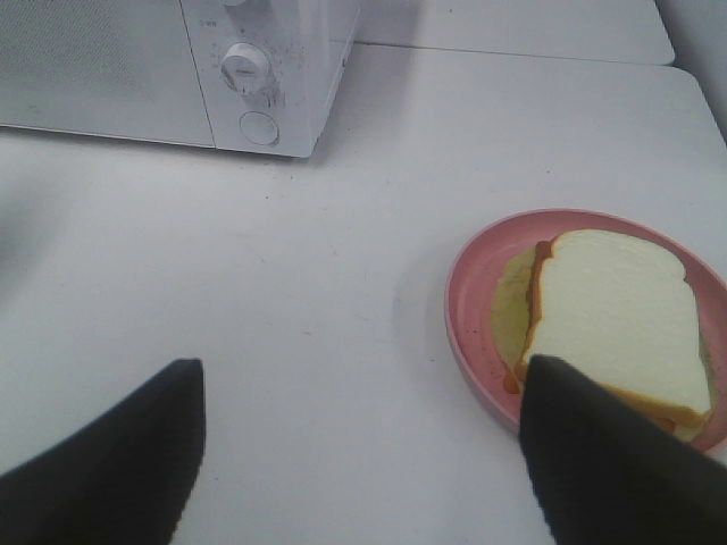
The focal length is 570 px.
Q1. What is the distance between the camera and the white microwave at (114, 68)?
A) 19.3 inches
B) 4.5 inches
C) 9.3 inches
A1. A

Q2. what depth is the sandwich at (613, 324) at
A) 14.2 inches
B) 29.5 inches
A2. A

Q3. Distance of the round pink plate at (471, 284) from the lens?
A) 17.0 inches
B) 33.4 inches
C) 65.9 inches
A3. A

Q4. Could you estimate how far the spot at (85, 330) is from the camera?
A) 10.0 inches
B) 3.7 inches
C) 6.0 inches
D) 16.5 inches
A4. D

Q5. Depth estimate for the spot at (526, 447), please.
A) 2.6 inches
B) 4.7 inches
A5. B

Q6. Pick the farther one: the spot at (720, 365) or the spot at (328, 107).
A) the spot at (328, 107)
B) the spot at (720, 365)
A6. A

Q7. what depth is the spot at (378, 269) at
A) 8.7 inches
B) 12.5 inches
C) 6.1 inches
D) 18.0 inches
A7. D

